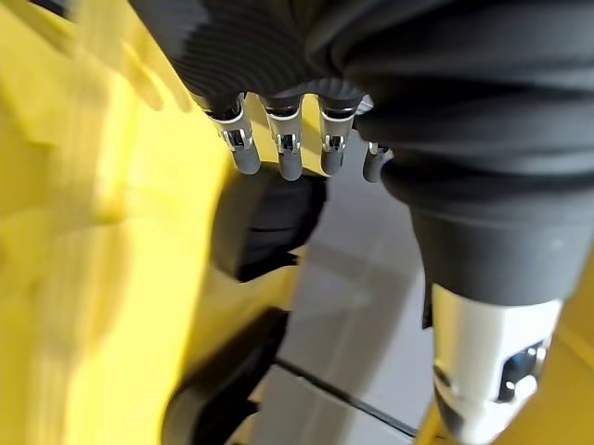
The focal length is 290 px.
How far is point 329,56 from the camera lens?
0.06 metres

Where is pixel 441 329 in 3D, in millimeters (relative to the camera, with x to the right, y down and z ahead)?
(33, 21, 69)

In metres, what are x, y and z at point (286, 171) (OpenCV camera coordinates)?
(-0.012, -0.045, 0.196)

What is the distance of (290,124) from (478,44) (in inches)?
4.90

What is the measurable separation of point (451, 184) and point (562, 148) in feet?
0.05

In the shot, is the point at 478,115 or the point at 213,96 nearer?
the point at 478,115

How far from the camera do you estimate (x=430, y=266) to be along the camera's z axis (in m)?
0.07

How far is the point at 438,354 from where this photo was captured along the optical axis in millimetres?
72

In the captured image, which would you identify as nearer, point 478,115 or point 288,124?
point 478,115

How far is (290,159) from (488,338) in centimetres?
15.4

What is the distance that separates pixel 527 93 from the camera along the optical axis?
4.3 centimetres

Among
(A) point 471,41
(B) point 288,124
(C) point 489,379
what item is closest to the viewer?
(A) point 471,41

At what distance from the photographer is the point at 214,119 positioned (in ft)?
0.45

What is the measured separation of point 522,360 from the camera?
6.1 centimetres

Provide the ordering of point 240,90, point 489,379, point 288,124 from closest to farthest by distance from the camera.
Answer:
point 489,379 < point 240,90 < point 288,124

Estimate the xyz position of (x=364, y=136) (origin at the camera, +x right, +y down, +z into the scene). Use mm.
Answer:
(13, -23, 64)

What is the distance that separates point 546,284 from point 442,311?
0.81 inches

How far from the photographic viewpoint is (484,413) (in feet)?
0.22

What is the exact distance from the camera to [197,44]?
0.255ft

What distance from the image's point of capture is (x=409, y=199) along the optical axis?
0.198 ft

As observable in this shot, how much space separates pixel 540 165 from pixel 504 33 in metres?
0.02

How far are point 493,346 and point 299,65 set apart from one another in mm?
84

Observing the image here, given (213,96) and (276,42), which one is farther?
(213,96)
